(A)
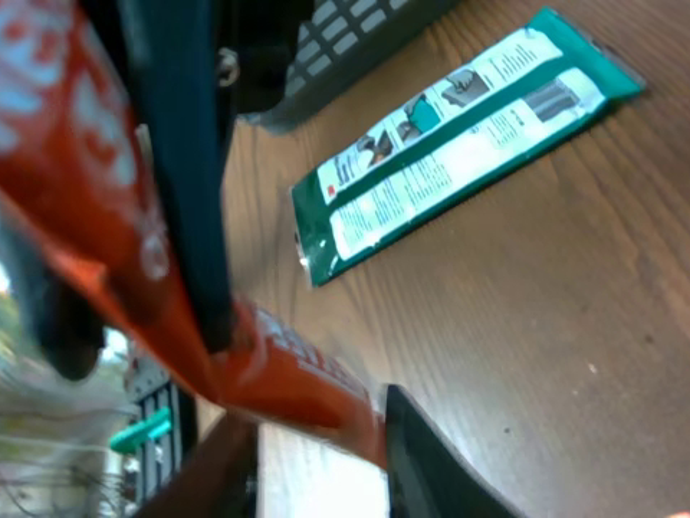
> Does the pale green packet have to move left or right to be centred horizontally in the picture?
Left.
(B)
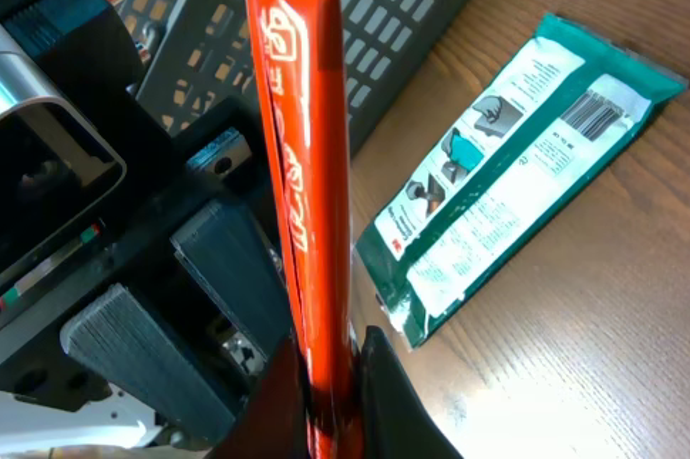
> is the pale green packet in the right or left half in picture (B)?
Right.
